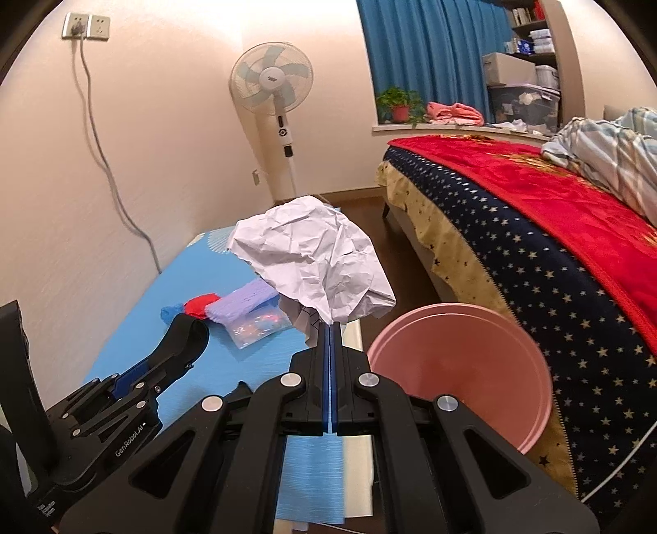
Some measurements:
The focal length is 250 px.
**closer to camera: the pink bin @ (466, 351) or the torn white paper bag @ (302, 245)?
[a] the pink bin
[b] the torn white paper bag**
b

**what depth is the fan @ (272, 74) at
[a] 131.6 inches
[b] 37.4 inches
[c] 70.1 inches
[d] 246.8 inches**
b

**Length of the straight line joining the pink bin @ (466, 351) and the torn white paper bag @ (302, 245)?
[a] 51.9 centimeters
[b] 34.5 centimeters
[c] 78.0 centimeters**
b

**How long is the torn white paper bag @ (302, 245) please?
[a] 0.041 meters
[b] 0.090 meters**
b

